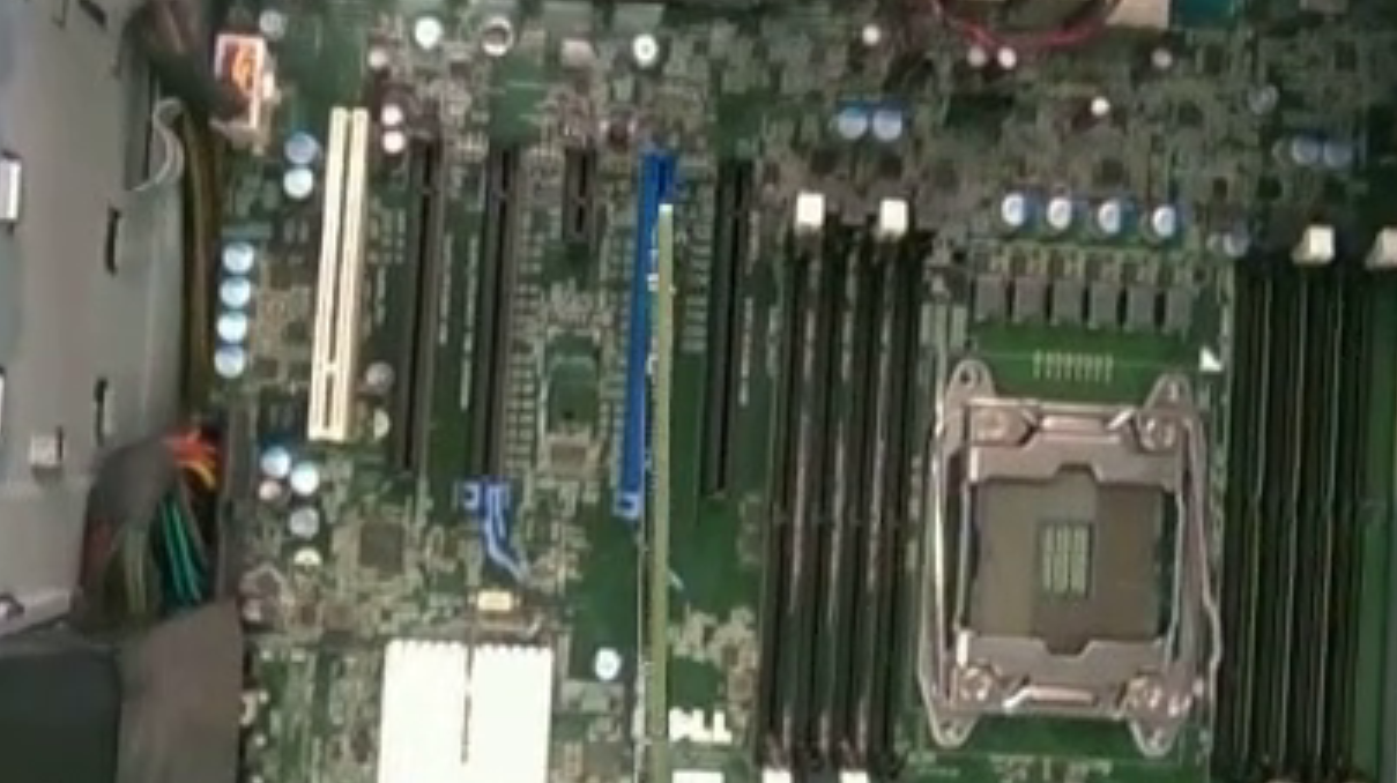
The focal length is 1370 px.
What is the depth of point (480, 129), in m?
0.37
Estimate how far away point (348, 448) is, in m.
0.36
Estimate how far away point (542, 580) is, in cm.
36.4
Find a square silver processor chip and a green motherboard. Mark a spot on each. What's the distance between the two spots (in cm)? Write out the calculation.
Square silver processor chip: pixel (1069, 573), depth: about 36.7 cm
Green motherboard: pixel (525, 538), depth: about 36.5 cm
Gap in the image plane: about 14.7 cm
Depth gap = 36.7 - 36.5 = 0.2 cm
Total distance = sqrt(gap in the image plane^2 + depth gap^2) = sqrt(14.7^2 + 0.2^2) = 14.7 cm
